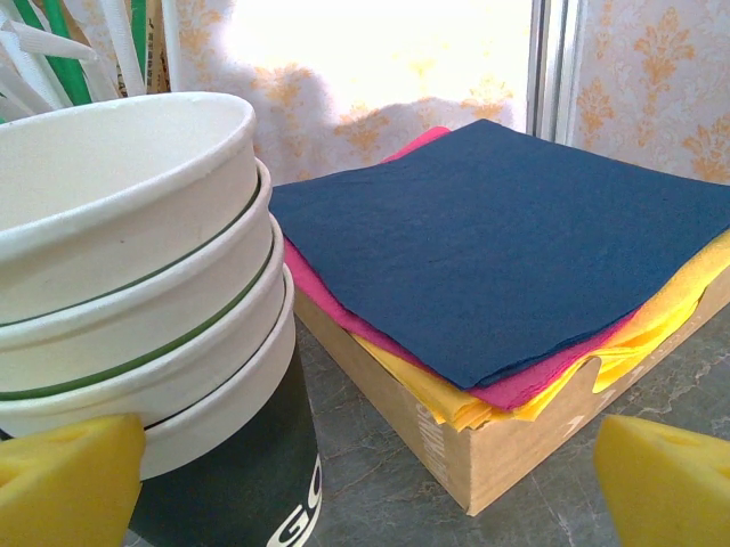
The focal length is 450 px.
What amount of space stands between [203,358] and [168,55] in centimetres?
19.6

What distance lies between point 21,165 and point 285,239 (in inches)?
4.90

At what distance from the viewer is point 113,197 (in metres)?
0.072

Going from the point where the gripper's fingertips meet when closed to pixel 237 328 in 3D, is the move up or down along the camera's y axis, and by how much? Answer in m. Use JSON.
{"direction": "up", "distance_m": 0.021}

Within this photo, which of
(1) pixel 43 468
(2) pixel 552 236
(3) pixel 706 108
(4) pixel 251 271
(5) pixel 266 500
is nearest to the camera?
(1) pixel 43 468

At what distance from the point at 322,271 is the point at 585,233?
126mm

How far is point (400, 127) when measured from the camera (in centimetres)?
49.1

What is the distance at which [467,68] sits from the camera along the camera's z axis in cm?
47.2

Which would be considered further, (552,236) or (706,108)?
(706,108)

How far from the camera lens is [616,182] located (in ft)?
0.807

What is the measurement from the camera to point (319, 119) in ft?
1.534

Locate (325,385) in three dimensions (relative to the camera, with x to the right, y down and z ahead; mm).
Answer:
(-24, 63, 240)

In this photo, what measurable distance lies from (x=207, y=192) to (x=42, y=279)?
3.1cm

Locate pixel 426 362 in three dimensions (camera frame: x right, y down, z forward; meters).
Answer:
(0.019, 0.032, 0.153)

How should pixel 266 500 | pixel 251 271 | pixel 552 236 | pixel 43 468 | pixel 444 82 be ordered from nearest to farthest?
pixel 43 468
pixel 251 271
pixel 266 500
pixel 552 236
pixel 444 82

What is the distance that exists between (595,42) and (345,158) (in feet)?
0.886

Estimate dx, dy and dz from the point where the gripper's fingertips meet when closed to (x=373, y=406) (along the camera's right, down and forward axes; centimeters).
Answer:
(0.2, 3.4, 13.2)

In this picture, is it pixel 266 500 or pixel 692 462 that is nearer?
pixel 692 462

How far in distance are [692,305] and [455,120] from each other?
0.361 m

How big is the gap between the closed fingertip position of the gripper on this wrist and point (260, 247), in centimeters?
5.1

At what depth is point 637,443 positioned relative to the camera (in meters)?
0.080

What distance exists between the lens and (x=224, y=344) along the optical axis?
103 mm

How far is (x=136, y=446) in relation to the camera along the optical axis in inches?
3.56

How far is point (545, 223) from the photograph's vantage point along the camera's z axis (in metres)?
0.221

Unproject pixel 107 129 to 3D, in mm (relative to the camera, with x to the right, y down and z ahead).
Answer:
(-76, -41, 129)

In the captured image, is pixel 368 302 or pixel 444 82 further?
pixel 444 82

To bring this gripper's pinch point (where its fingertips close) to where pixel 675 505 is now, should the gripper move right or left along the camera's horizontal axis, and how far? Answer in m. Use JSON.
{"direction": "right", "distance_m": 0.048}
